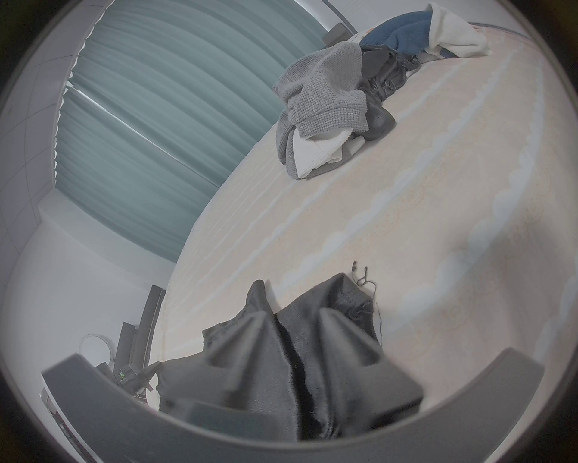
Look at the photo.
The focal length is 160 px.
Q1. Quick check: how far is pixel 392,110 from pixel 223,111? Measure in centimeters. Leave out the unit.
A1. 137.5

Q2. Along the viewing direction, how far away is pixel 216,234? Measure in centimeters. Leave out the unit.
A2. 47.9

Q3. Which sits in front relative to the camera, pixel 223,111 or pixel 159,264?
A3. pixel 223,111

